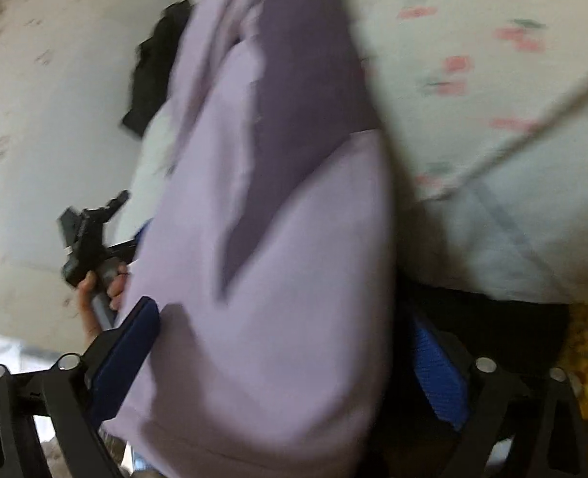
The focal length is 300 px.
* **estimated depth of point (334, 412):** 78 mm.
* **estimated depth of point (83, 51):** 981 mm.
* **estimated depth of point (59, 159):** 902 mm.
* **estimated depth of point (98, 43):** 1026 mm.
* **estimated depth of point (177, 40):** 807 mm.
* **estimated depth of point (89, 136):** 979 mm.
